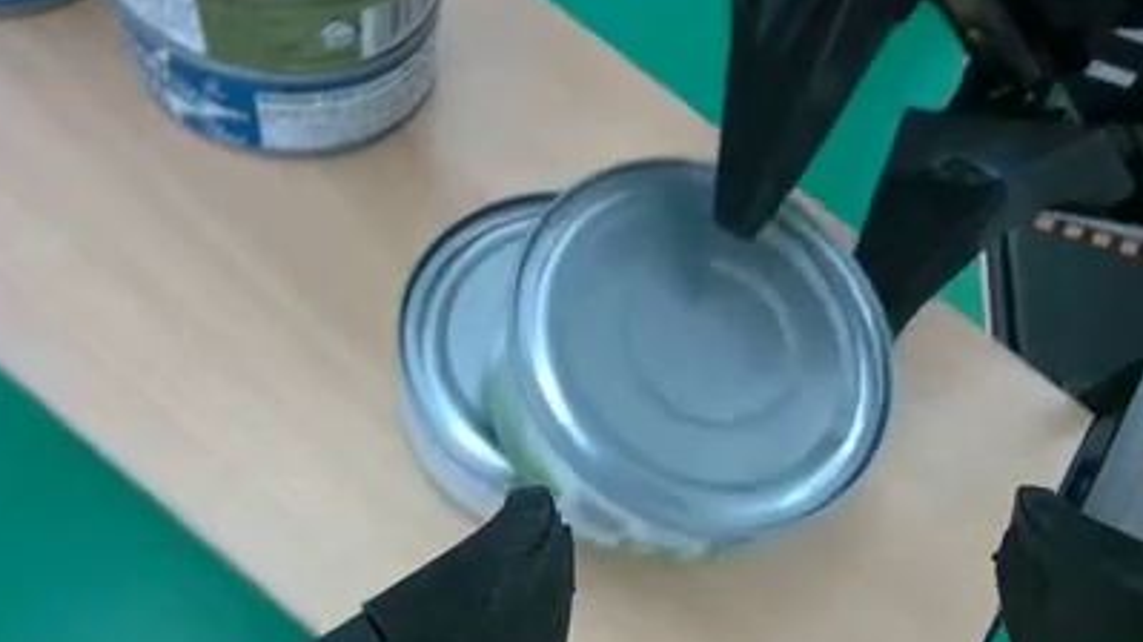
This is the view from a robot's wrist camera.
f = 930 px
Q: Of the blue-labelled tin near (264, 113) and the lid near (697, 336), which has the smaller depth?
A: It's the lid.
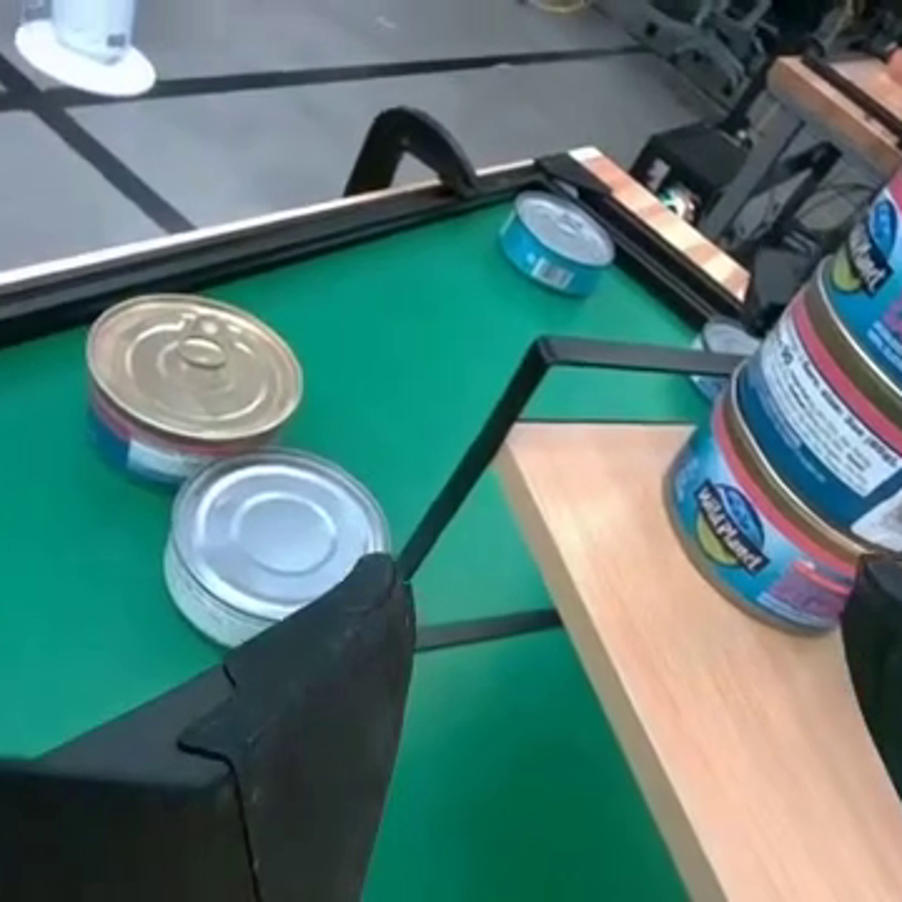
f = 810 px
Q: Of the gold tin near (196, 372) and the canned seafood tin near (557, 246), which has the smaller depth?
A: It's the gold tin.
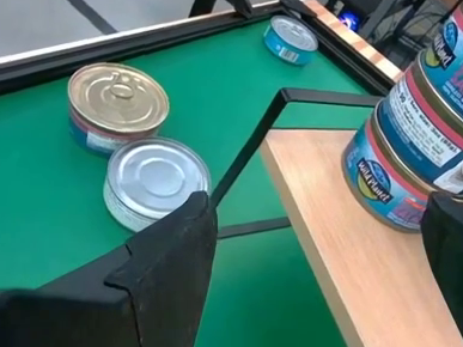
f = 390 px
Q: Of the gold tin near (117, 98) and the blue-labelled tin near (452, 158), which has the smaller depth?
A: It's the blue-labelled tin.
